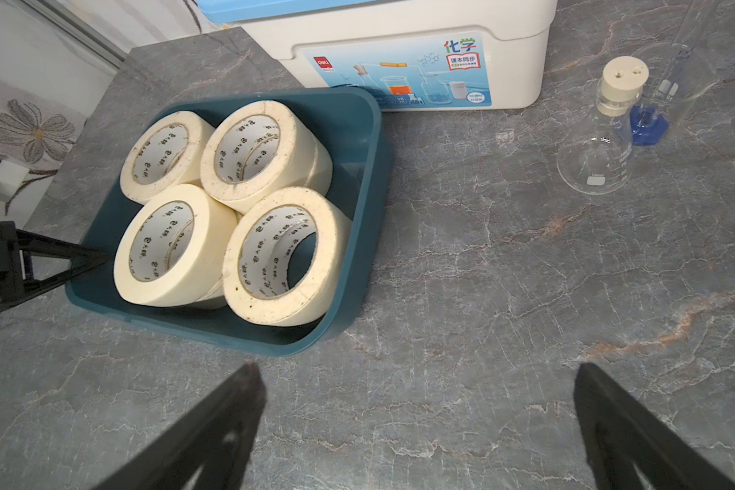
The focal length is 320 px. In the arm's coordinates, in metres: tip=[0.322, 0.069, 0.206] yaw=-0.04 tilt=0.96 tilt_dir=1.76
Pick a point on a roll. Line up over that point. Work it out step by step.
Roll: at (294, 214)
Where the gripper would land: (487, 375)
Offset right in the image ~ -0.164 m
Offset up in the image ~ 0.128 m
Image right, in the arm's axes = (cos(yaw), sin(yaw)) = (cos(-0.04), sin(-0.04)) = (0.999, -0.040)
Image up, in the arm's axes = (-sin(yaw), cos(yaw)) = (0.040, 0.999)
Move = offset right * image right + offset up * image up = -0.164 * (0.999, -0.040) + 0.128 * (0.040, 0.999) = (-0.159, 0.134) m
Target = tip + move = (0.322, 0.069) + (-0.159, 0.134) = (0.163, 0.203) m
Length of the move = sqrt((-0.159)**2 + 0.134**2) = 0.208 m
Lined up to begin with (within 0.02 m)? 0.208 >= 0.02, so no
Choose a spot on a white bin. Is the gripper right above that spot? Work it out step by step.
White bin: at (438, 44)
Where the gripper would land: (487, 375)
Offset right in the image ~ -0.007 m
Offset up in the image ~ 0.236 m
Image right, in the arm's axes = (cos(yaw), sin(yaw)) = (cos(-0.04), sin(-0.04)) = (0.999, -0.040)
Image up, in the arm's axes = (-sin(yaw), cos(yaw)) = (0.040, 0.999)
Move = offset right * image right + offset up * image up = -0.007 * (0.999, -0.040) + 0.236 * (0.040, 0.999) = (0.002, 0.236) m
Target = tip + move = (0.322, 0.069) + (0.002, 0.236) = (0.324, 0.305) m
Length of the move = sqrt(0.002**2 + 0.236**2) = 0.236 m
Lined up (within 0.02 m)? 0.236 >= 0.02, so no
